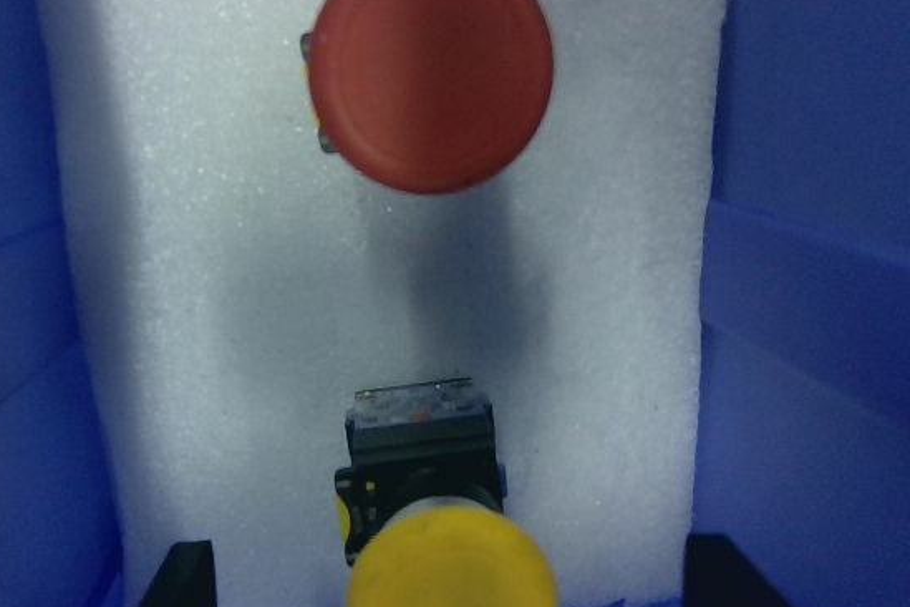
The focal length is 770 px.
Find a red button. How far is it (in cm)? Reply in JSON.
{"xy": [428, 65], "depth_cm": 11.5}
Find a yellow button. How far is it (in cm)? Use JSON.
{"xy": [453, 596], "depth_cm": 13.7}
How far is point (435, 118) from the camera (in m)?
0.12
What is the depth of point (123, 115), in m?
0.18
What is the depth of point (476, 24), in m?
0.11
